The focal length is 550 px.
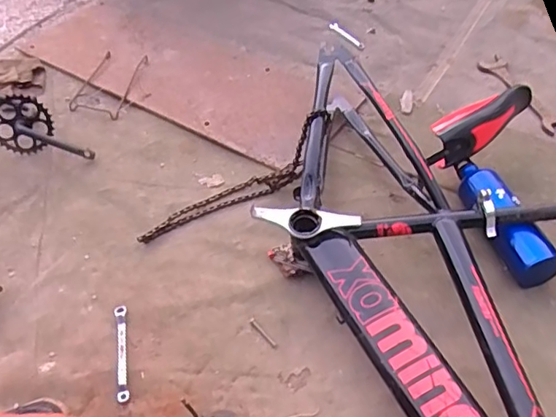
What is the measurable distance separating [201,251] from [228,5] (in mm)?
602

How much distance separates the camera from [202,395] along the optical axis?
711 millimetres

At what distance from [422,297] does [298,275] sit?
0.594 ft

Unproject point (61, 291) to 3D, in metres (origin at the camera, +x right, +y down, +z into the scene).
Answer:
(-0.323, 0.124, 0.826)

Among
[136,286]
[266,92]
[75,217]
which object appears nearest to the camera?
[136,286]

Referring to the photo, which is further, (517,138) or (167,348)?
(517,138)

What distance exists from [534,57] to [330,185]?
0.530 metres

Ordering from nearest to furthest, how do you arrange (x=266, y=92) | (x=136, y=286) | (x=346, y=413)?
(x=346, y=413)
(x=136, y=286)
(x=266, y=92)

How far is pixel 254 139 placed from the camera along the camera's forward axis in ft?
3.317

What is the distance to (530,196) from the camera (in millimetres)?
886

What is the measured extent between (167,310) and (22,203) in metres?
0.350

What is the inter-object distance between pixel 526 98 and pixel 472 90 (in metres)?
0.148

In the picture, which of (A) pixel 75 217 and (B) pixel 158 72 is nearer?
(A) pixel 75 217

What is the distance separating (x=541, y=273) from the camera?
76.3 centimetres

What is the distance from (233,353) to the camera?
0.748 metres

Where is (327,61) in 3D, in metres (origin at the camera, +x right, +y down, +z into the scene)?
(0.083, -0.245, 0.921)

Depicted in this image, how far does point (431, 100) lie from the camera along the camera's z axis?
1036 mm

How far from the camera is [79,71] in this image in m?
1.137

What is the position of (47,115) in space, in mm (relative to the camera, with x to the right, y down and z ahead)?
(-407, -165, 977)

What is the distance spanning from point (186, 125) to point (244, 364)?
18.73 inches

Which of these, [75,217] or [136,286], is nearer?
[136,286]

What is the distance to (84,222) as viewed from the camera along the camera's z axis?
91.2 centimetres

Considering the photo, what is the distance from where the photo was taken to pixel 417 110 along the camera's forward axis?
1.026 m
